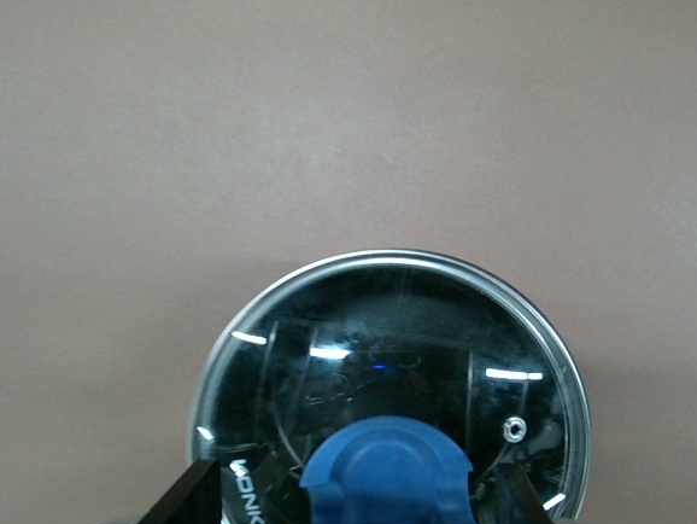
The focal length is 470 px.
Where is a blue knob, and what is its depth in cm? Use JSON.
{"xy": [386, 499], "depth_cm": 14.9}
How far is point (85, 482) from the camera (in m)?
0.294
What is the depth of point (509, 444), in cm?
19.0
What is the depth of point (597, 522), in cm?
28.8
